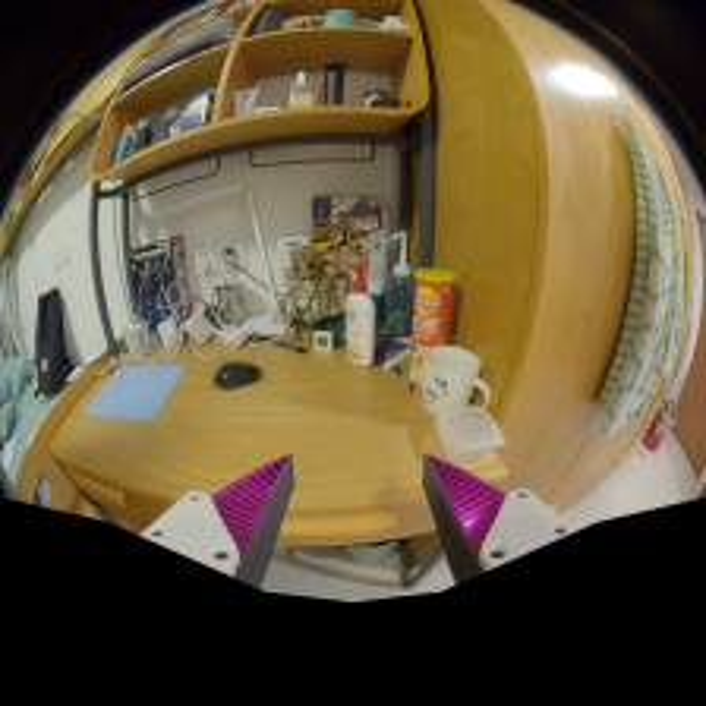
(1) Any white bottle in view?
Solution: Yes
(2) Tell me the distance from the viewpoint to the white cup at (452,379). Round it.
Solution: In camera coordinates, the white cup at (452,379) has a depth of 15 inches.
(3) Give a pixel on the orange canister, and its distance along the optical axis in inches.
Solution: (433,307), 17 inches
